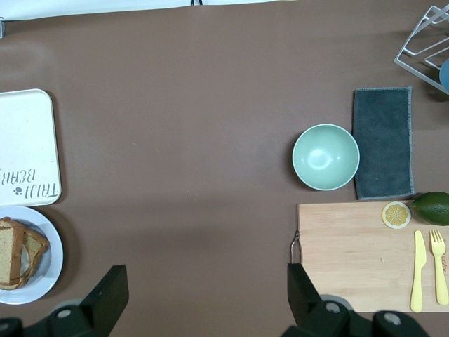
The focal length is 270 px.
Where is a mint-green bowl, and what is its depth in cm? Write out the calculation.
Location: (326, 154)
Edges: (292, 156), (359, 156)
Apparent span = 359 - 292 = 67 px
Actual span ≈ 13.1 cm
Distance from the camera = focal length · actual span / apparent span = 270 · 13.1 / 67 = 52.8 cm
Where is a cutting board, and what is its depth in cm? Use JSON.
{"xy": [359, 260], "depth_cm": 57.6}
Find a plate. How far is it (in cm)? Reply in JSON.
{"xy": [43, 281], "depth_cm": 60.2}
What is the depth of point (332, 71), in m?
0.590
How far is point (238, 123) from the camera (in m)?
0.601
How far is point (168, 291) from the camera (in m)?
0.612
